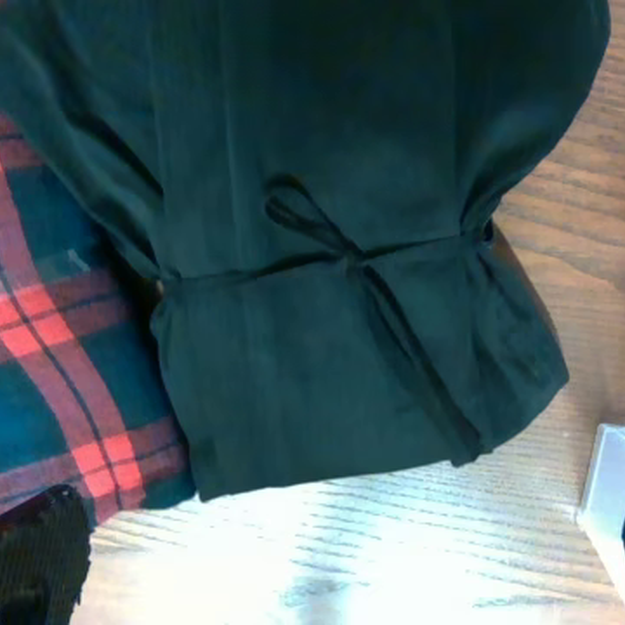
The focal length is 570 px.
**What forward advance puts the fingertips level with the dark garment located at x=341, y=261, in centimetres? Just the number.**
17.0

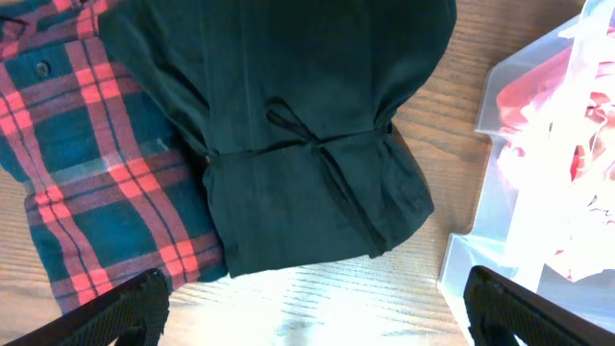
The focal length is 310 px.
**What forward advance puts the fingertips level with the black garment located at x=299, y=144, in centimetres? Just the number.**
17.1

